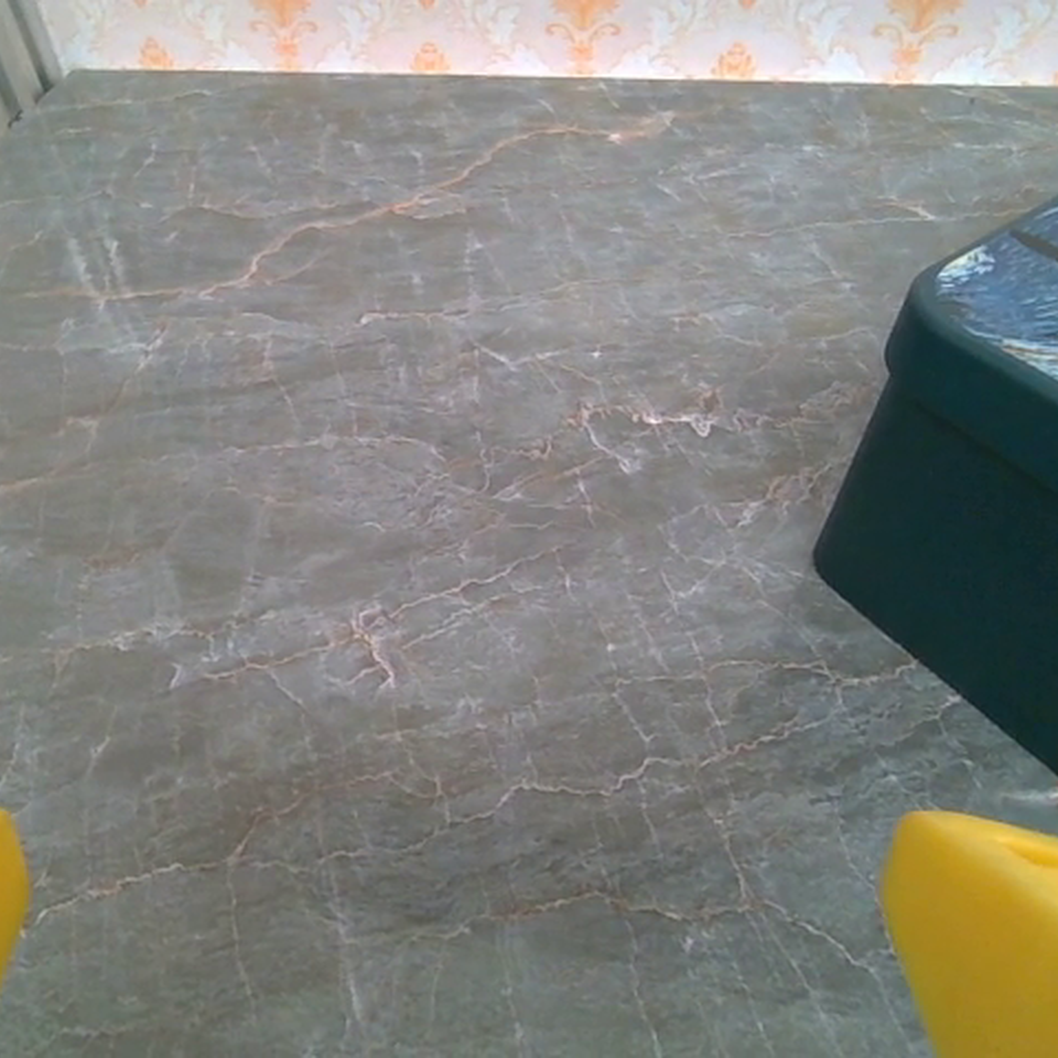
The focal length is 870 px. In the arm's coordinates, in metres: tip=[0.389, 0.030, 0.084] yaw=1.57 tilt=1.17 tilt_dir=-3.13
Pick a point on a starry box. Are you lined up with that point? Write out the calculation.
Starry box: pixel (1037, 508)
Going straight down, the gripper lands at: (467, 1013)
Gap right in the image ≈ 0.098 m
Gap up in the image ≈ 0.063 m
Image right, in the arm's axes = (cos(yaw), sin(yaw)) = (cos(1.57), sin(1.57)) = (0.001, 1.000)
Image up, in the arm's axes = (-sin(yaw), cos(yaw)) = (-1.000, 0.001)
Move = gap right × image right + gap up × image up = 0.098 × (0.001, 1.000) + 0.063 × (-1.000, 0.001) = (-0.063, 0.098) m
Goal = tip + move = (0.389, 0.030) + (-0.063, 0.098) = (0.326, 0.128) m
Distance to move = √((-0.063)² + 0.098²) = 0.117 m
Lined up (within 0.02 m)? 0.117 ≥ 0.02, so no
